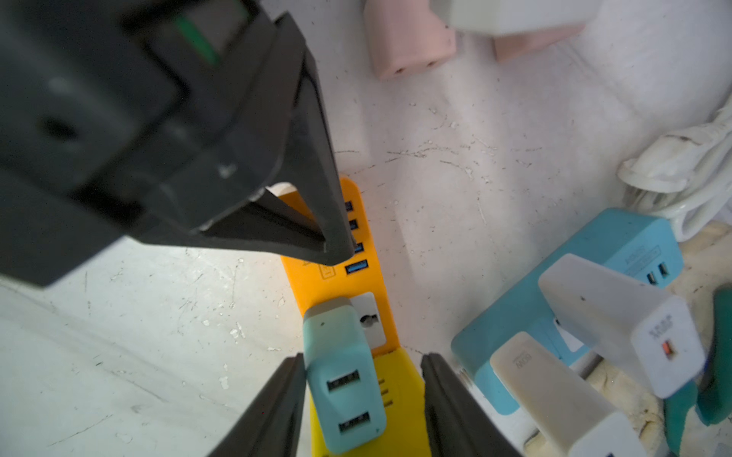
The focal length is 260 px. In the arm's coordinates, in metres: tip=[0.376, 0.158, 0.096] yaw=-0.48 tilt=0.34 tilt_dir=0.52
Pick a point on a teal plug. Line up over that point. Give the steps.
Teal plug: pixel (341, 376)
Where the gripper would land: (361, 361)
Error right in the picture ≈ -0.008 m
Error up in the picture ≈ -0.005 m
Picture right, in the arm's axes = (cos(yaw), sin(yaw)) = (cos(-0.48), sin(-0.48)) = (0.887, -0.462)
Picture up, in the arm's axes = (-sin(yaw), cos(yaw)) = (0.462, 0.887)
Move = error right × picture right + error up × picture up = -0.008 × (0.887, -0.462) + (-0.005) × (0.462, 0.887) = (-0.009, -0.001) m
Target = tip + move = (0.376, 0.158) + (-0.009, -0.001) = (0.367, 0.157) m
Distance to move = √((-0.009)² + (-0.001)²) = 0.009 m
Already lined up (within 0.02 m)? 0.009 < 0.02, so yes
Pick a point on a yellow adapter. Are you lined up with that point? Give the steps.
Yellow adapter: pixel (399, 379)
Where the gripper would land: (361, 361)
Error right in the picture ≈ 0.024 m
Error up in the picture ≈ -0.029 m
Picture right, in the arm's axes = (cos(yaw), sin(yaw)) = (cos(-0.48), sin(-0.48)) = (0.887, -0.462)
Picture up, in the arm's axes = (-sin(yaw), cos(yaw)) = (0.462, 0.887)
Move = error right × picture right + error up × picture up = 0.024 × (0.887, -0.462) + (-0.029) × (0.462, 0.887) = (0.008, -0.037) m
Target = tip + move = (0.376, 0.158) + (0.008, -0.037) = (0.384, 0.121) m
Distance to move = √(0.008² + (-0.037)²) = 0.038 m
Lined up (within 0.02 m)? 0.038 ≥ 0.02, so no
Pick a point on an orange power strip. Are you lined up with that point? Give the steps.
Orange power strip: pixel (304, 284)
Where the gripper would land: (361, 361)
Error right in the picture ≈ -0.023 m
Error up in the picture ≈ 0.013 m
Picture right, in the arm's axes = (cos(yaw), sin(yaw)) = (cos(-0.48), sin(-0.48)) = (0.887, -0.462)
Picture up, in the arm's axes = (-sin(yaw), cos(yaw)) = (0.462, 0.887)
Move = error right × picture right + error up × picture up = -0.023 × (0.887, -0.462) + 0.013 × (0.462, 0.887) = (-0.014, 0.022) m
Target = tip + move = (0.376, 0.158) + (-0.014, 0.022) = (0.362, 0.180) m
Distance to move = √((-0.014)² + 0.022²) = 0.026 m
Lined up (within 0.02 m)? 0.026 ≥ 0.02, so no
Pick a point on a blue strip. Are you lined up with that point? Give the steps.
Blue strip: pixel (614, 253)
Where the gripper would land: (361, 361)
Error right in the picture ≈ 0.173 m
Error up in the picture ≈ 0.020 m
Picture right, in the arm's axes = (cos(yaw), sin(yaw)) = (cos(-0.48), sin(-0.48)) = (0.887, -0.462)
Picture up, in the arm's axes = (-sin(yaw), cos(yaw)) = (0.462, 0.887)
Move = error right × picture right + error up × picture up = 0.173 × (0.887, -0.462) + 0.020 × (0.462, 0.887) = (0.163, -0.062) m
Target = tip + move = (0.376, 0.158) + (0.163, -0.062) = (0.539, 0.096) m
Distance to move = √(0.163² + (-0.062)²) = 0.174 m
Lined up (within 0.02 m)? 0.174 ≥ 0.02, so no
